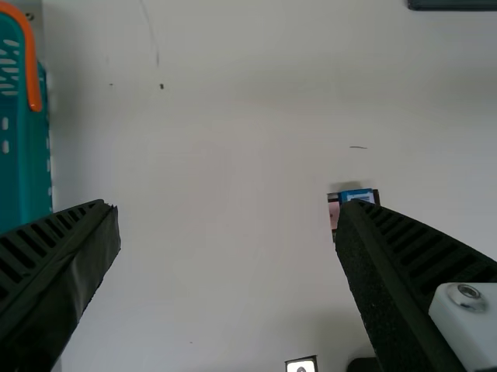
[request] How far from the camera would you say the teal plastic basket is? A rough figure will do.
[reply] Around 264mm
